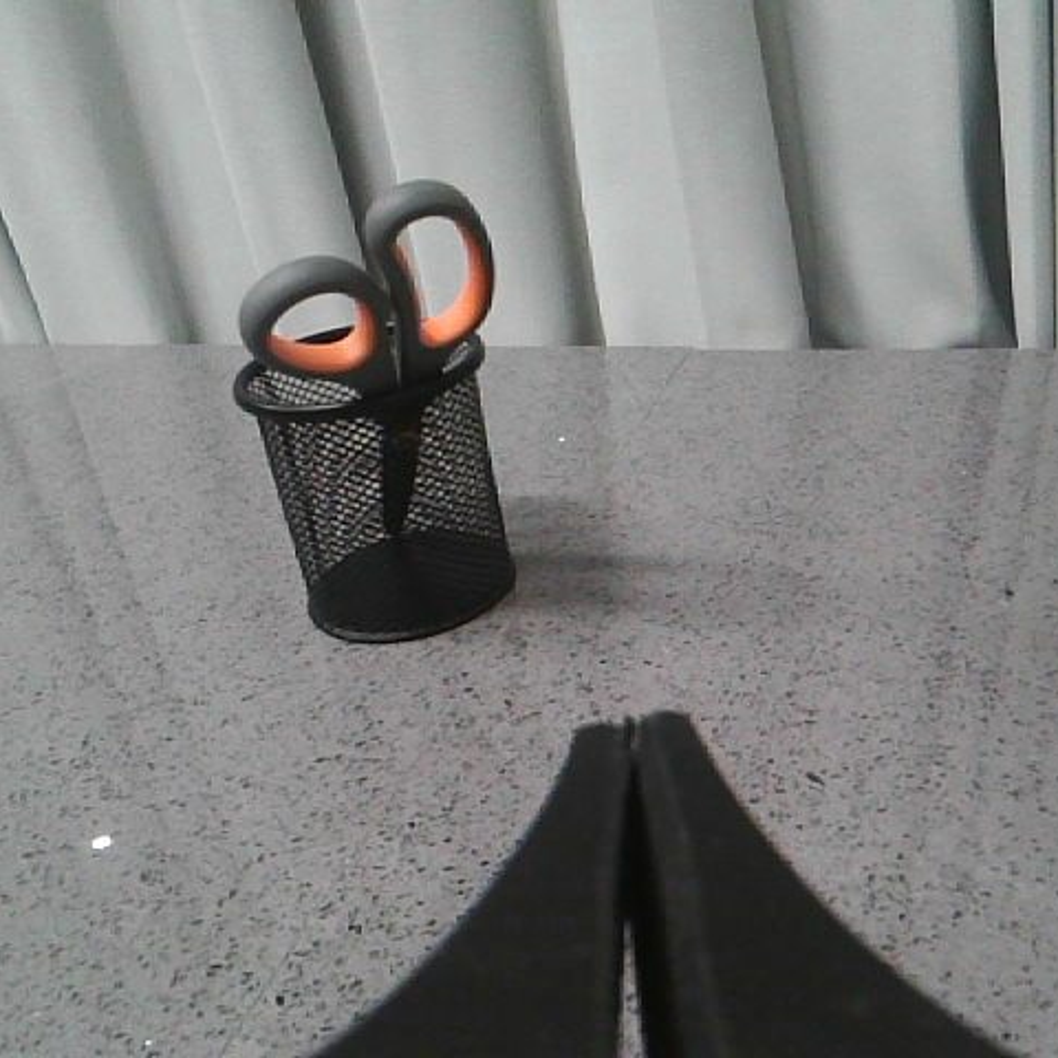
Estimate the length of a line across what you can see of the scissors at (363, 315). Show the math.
True size ≈ 7.5 cm
Endpoints: (282, 371), (486, 233)
Size in pixels = √((486 - 282)² + (371 - 233)²) = 246 px
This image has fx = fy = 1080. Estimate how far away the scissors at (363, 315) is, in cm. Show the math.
Depth = focal length × true size / size in pixels = 1080 × 7.5 / 246 = 32.9 cm
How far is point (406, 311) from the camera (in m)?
0.337
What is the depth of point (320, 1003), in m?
0.264
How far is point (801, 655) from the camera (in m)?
0.370
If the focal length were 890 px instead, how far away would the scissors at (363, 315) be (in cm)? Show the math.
Depth = focal length × true size / size in pixels = 890 × 7.5 / 246 = 27.1 cm
